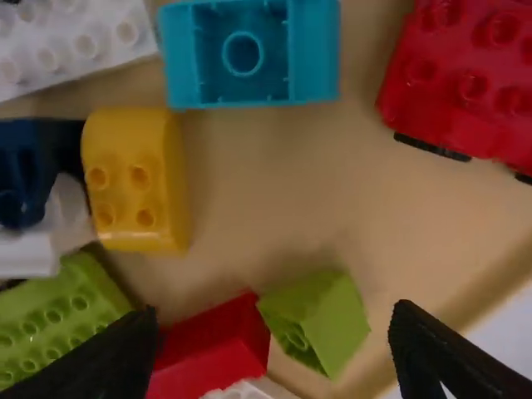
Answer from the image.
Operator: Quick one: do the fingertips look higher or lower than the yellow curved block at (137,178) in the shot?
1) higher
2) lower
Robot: 2
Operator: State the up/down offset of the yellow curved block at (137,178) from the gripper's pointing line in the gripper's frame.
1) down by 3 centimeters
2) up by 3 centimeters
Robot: 2
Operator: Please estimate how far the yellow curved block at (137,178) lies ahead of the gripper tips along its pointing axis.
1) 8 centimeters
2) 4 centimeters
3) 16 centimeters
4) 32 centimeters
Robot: 2
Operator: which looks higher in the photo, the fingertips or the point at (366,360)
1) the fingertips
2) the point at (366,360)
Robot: 1
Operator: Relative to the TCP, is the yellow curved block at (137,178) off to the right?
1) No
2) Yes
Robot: 1
